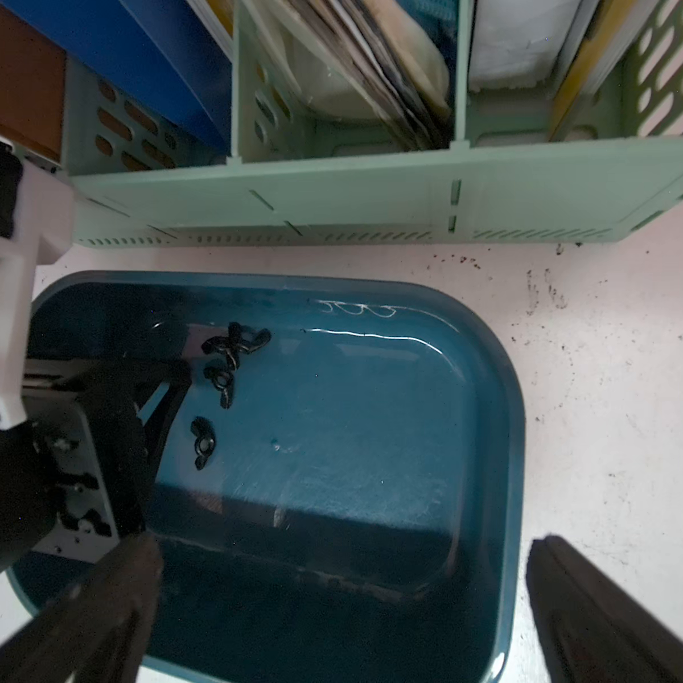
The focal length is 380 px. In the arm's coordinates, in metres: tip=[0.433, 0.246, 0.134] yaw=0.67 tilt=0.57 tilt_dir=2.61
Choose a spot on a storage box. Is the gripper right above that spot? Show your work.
Storage box: at (509, 414)
Where the gripper would land: (401, 455)
Gap right in the image ≈ 0.046 m
Gap up in the image ≈ 0.030 m
Image right, in the arm's axes = (cos(yaw), sin(yaw)) = (cos(0.67), sin(0.67)) = (0.784, 0.621)
Image up, in the arm's axes = (-sin(yaw), cos(yaw)) = (-0.621, 0.784)
Move = gap right * image right + gap up * image up = 0.046 * (0.784, 0.621) + 0.030 * (-0.621, 0.784) = (0.017, 0.052) m
Target = tip + move = (0.433, 0.246) + (0.017, 0.052) = (0.450, 0.298) m
Length of the move = sqrt(0.017^2 + 0.052^2) = 0.055 m
Lined up (within 0.02 m)? 0.055 >= 0.02, so no
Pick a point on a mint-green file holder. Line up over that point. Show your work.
Mint-green file holder: at (356, 184)
Where the gripper would land: (401, 455)
Gap right in the image ≈ -0.008 m
Gap up in the image ≈ 0.110 m
Image right, in the arm's axes = (cos(yaw), sin(yaw)) = (cos(0.67), sin(0.67)) = (0.784, 0.621)
Image up, in the arm's axes = (-sin(yaw), cos(yaw)) = (-0.621, 0.784)
Move = gap right * image right + gap up * image up = -0.008 * (0.784, 0.621) + 0.110 * (-0.621, 0.784) = (-0.075, 0.081) m
Target = tip + move = (0.433, 0.246) + (-0.075, 0.081) = (0.358, 0.327) m
Length of the move = sqrt((-0.075)^2 + 0.081^2) = 0.110 m
Lined up to begin with (within 0.02 m)? 0.110 >= 0.02, so no
